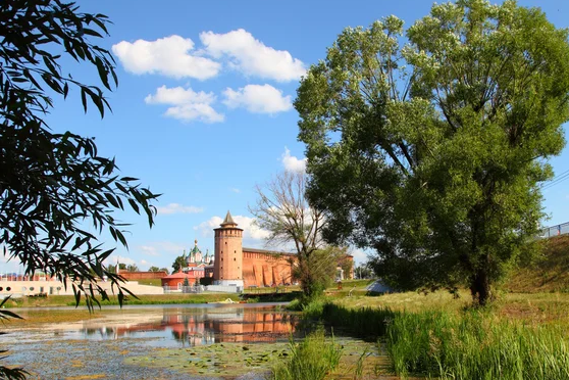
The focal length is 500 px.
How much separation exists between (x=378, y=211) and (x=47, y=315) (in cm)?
2804

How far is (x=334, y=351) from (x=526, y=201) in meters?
8.40

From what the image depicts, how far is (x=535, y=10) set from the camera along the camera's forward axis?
16007 millimetres

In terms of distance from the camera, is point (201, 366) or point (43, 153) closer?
point (43, 153)

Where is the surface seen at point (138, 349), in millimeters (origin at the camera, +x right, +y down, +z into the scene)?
(-4407, 4808, 15061)

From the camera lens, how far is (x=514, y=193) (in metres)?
14.7

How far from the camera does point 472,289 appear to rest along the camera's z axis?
17.5 m

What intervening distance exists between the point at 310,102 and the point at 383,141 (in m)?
3.54

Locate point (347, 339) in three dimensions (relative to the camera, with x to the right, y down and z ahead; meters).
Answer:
(1.98, 4.71, 15.82)

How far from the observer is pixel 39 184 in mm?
3047

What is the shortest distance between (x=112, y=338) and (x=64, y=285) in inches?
655

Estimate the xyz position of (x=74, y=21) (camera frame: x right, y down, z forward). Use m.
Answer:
(-1.30, -1.04, 3.08)

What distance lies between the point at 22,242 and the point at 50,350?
1362cm

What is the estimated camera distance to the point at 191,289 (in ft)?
235

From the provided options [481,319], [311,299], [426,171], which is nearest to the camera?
[481,319]

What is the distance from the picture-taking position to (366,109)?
58.3ft

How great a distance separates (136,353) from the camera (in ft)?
46.3

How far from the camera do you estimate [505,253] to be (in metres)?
15.7

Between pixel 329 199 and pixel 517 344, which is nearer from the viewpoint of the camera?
pixel 517 344

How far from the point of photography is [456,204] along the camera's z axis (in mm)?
14275

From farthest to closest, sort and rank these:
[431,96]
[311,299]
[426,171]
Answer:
1. [311,299]
2. [431,96]
3. [426,171]

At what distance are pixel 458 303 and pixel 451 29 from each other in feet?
33.3
